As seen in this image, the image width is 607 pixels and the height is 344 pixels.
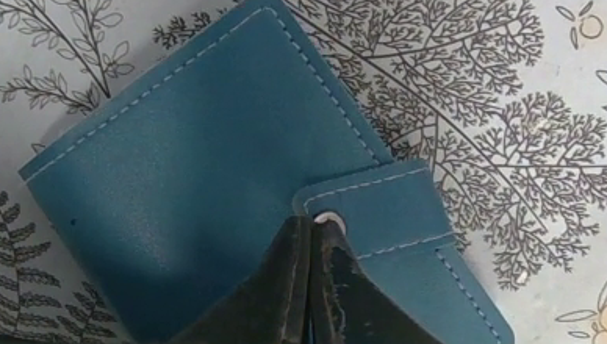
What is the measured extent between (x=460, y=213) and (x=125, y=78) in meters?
0.090

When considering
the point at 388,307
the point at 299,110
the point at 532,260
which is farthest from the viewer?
the point at 532,260

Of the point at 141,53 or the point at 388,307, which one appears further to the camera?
the point at 141,53

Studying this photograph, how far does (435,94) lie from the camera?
165 mm

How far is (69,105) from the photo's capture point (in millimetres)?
168

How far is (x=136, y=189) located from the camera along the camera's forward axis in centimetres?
15.6

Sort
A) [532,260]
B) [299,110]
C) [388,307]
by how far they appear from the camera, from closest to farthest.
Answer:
1. [388,307]
2. [299,110]
3. [532,260]

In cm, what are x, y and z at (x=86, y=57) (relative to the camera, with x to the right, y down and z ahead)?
(-5.3, -2.8, 16.5)

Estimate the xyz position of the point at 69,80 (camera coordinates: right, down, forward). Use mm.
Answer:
(-57, -23, 166)

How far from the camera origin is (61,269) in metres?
0.179

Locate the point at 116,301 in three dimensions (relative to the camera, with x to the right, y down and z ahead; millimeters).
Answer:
(-45, 31, 165)

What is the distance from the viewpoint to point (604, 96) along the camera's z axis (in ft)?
0.537

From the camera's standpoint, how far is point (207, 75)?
0.484 ft

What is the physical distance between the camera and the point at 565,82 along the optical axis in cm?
16.3

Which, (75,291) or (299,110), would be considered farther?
(75,291)

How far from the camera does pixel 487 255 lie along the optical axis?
0.175 m

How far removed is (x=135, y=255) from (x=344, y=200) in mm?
51

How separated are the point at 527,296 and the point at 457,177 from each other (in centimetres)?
3.8

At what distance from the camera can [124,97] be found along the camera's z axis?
0.490 feet

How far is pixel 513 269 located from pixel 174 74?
99 millimetres

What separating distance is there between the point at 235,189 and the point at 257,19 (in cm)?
3.9

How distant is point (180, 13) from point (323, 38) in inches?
1.36

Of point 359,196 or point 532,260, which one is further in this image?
point 532,260
